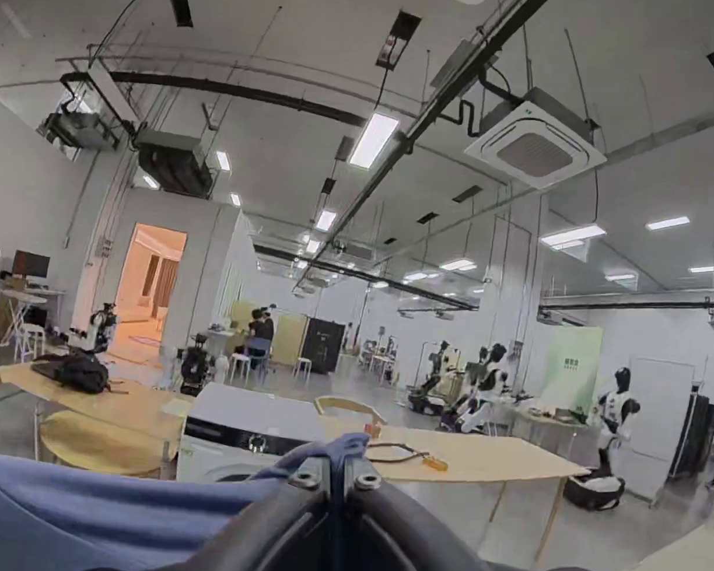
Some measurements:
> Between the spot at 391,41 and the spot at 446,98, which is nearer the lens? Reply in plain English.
Looks like the spot at 446,98.
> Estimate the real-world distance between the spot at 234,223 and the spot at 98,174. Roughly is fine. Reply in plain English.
It comes to 2.8m.
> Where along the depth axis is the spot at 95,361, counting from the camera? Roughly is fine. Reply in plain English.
It's roughly 1.2m from the lens.
